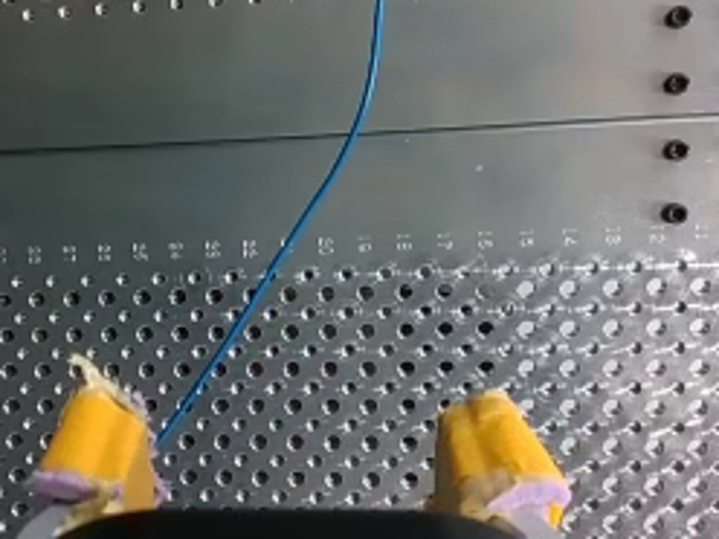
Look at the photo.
what depth is the spot at pixel [71, 36] at
Give it in centimetres. Answer in JSON.
Answer: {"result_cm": 44.4}
How far from the camera would you say the spot at pixel [288, 178] is? Give it in centimetres. Answer in JSON.
Answer: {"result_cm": 44.5}
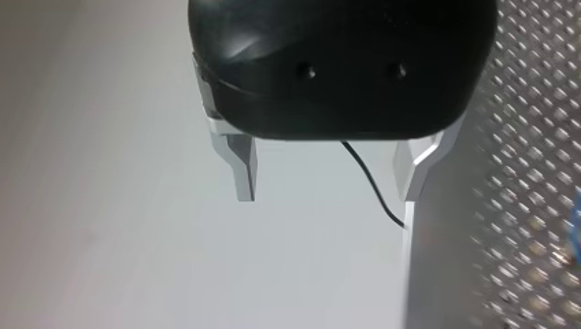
what depth is the spot at pixel [558, 22] at
Give it in centimetres. Answer in JSON.
Answer: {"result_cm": 39.3}
How far from the camera would you say the spot at pixel [414, 254] is? Give it in centimetres. Answer in JSON.
Answer: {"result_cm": 33.5}
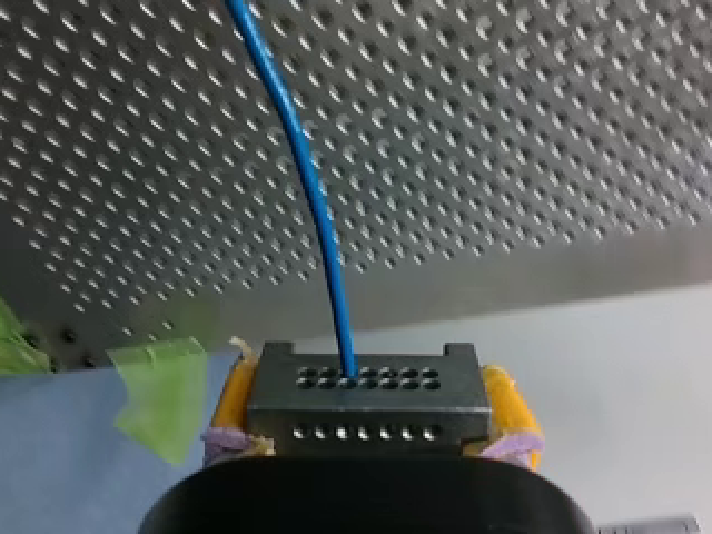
what depth is the spot at pixel [12, 341] at
Give it in centimetres. Answer in JSON.
Answer: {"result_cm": 49.7}
How far from the camera would you say the spot at pixel [646, 38] is? Give it in centimetres. Answer in JSON.
Answer: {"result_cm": 35.2}
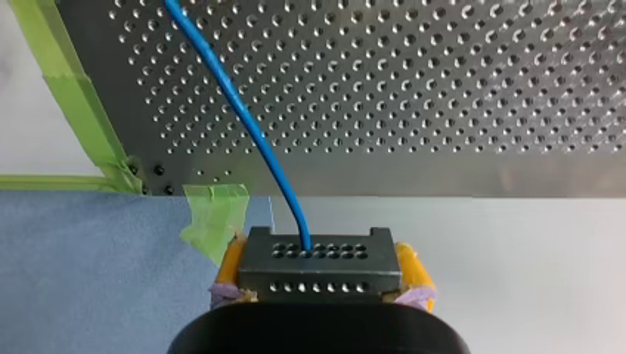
what depth is the spot at pixel [45, 238] at
Give it in centimetres. Answer in JSON.
Answer: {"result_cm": 60.5}
How far from the camera would you say the spot at pixel [253, 201] is? Give it in centimetres. Answer in JSON.
Answer: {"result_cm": 52.8}
